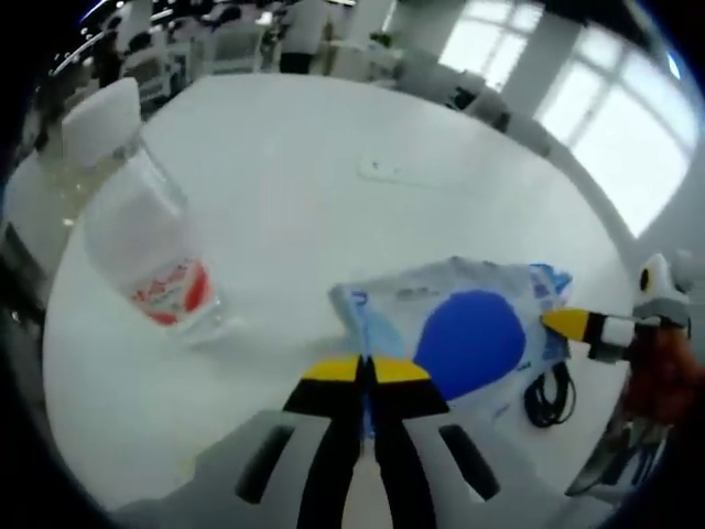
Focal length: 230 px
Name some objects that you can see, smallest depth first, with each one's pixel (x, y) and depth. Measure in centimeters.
1. blue and white plastic packet: [476, 327]; 14.1 cm
2. white chair: [524, 130]; 103.1 cm
3. white chair: [489, 107]; 158.7 cm

